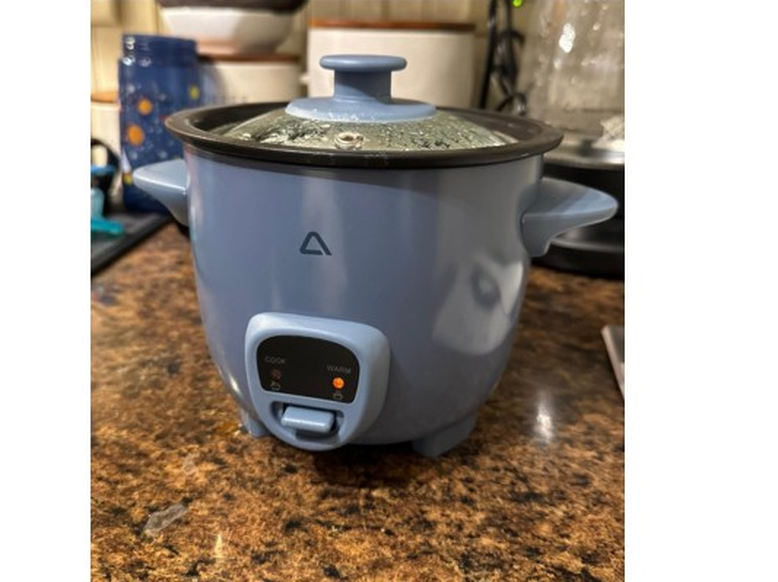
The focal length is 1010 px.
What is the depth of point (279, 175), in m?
0.472
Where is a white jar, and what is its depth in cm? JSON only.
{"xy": [250, 78], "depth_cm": 85.8}
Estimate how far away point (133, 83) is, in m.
0.826
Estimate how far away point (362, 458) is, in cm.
55.1
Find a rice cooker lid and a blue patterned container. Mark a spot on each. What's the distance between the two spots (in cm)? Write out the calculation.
Rice cooker lid: at (362, 126), depth ~ 50.6 cm
Blue patterned container: at (151, 104), depth ~ 82.9 cm
Offset across the image ~ 18.6 cm
Depth offset = 82.9 - 50.6 = 32.3 cm
Total distance = sqrt(offset across the image**2 + depth offset**2) = sqrt(18.6**2 + 32.3**2) = 37.3 cm
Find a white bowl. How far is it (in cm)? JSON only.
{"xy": [229, 28], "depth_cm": 84.8}
